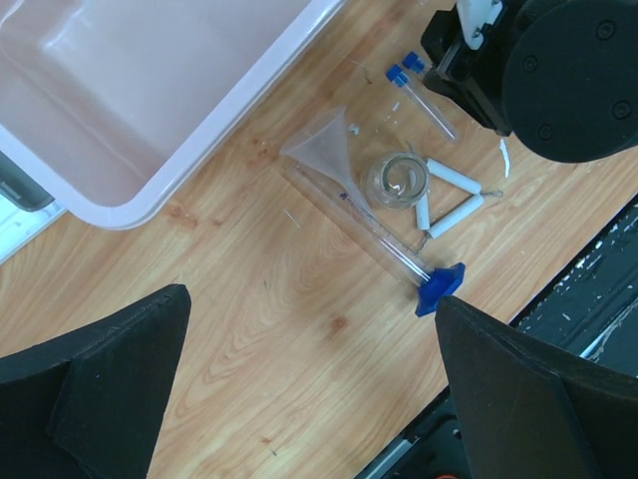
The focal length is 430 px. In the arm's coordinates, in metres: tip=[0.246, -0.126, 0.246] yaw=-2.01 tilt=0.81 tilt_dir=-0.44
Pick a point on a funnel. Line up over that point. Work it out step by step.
Funnel: pixel (318, 145)
Going straight down, the gripper lands at: (313, 247)
Error right in the image ≈ 0.002 m
Error up in the image ≈ 0.082 m
Image right, in the arm's axes = (cos(yaw), sin(yaw)) = (cos(-2.01), sin(-2.01)) = (-0.425, -0.905)
Image up, in the arm's axes = (-sin(yaw), cos(yaw)) = (0.905, -0.425)
Move = error right * image right + error up * image up = 0.002 * (-0.425, -0.905) + 0.082 * (0.905, -0.425) = (0.073, -0.037) m
Target = tip + move = (0.246, -0.126) + (0.073, -0.037) = (0.319, -0.163) m
Distance to move = sqrt(0.073^2 + (-0.037)^2) = 0.082 m
Already lined up (within 0.02 m)? 0.082 >= 0.02, so no
